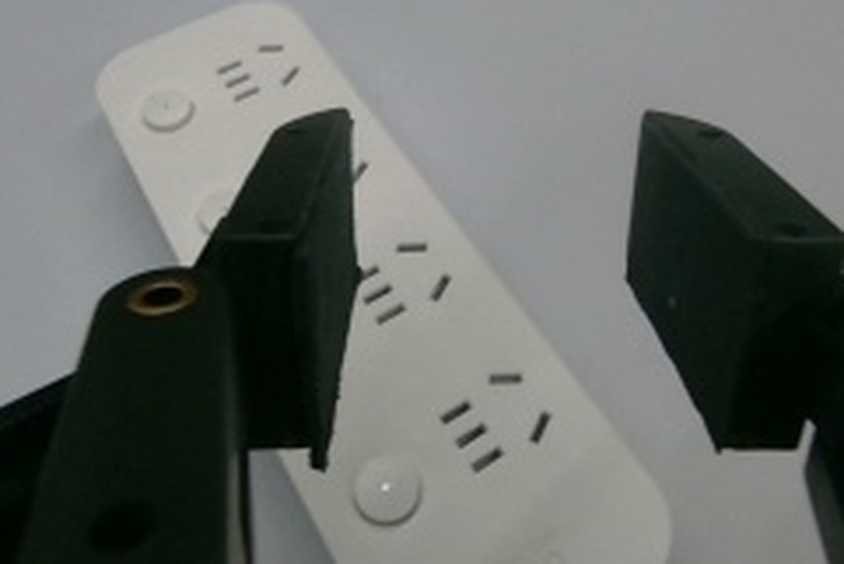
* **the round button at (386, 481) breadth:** 0.6 in
